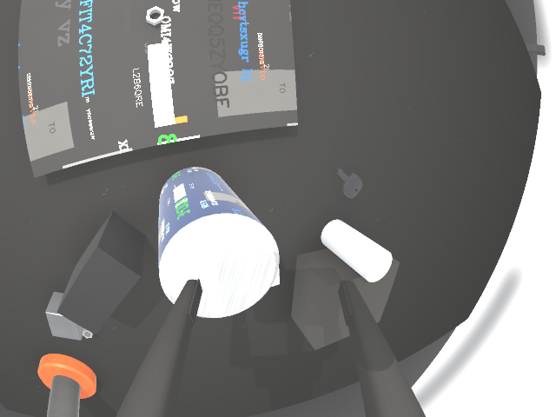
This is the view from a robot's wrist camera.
- What lateral offset do the fingertips have to make up to be aligned with the nut @ (152,11)?
- left 8.8 cm
- How far forward must the end effector still travel before its fingertips draw even with the cylinder @ (357,250)?
- roughly 10.9 cm
- From the camera, how far is the nut @ (152,11)?
- roughly 13.6 cm
- From the wrist camera's point of view, how high or low is the book relative to the gripper's aim?
- up 9.9 cm
- If I wanted my jaws lined up with the book, how far would I slide sideways?
- left 9.1 cm
- What's the along-axis gap between the gripper tips and the box @ (323,298)?
- roughly 8.6 cm
- In 3D, how far are the fingertips from the block @ (60,321)?
- roughly 22.9 cm
- Please say if the can @ (213,244) is on the left or right of the tool.
- left
